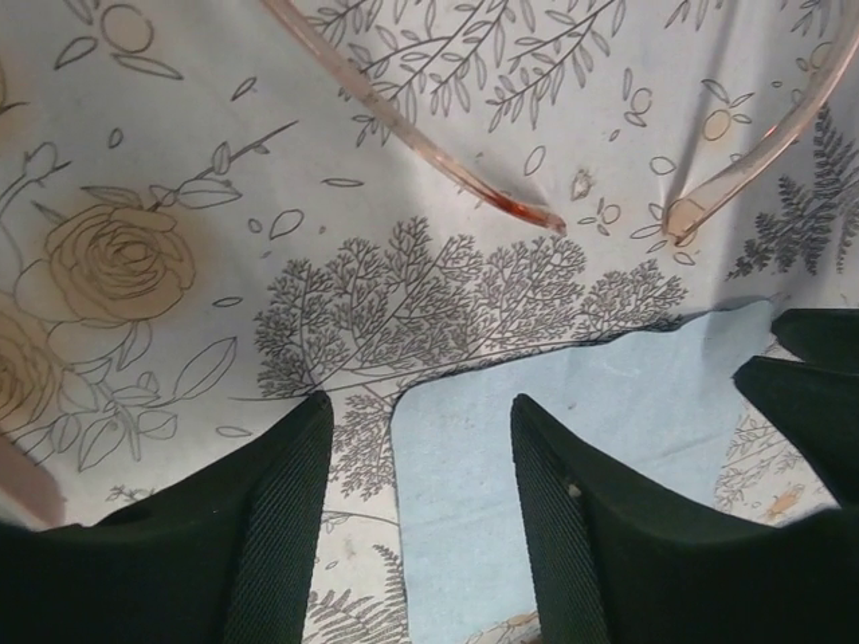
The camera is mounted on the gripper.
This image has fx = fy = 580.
(1) In gripper-forward terms, how far away is the small light-blue cloth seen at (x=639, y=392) from the tips?
Solution: 2.7 cm
(2) How far left or right of the fingertips is the small light-blue cloth?
Solution: right: 7.3 cm
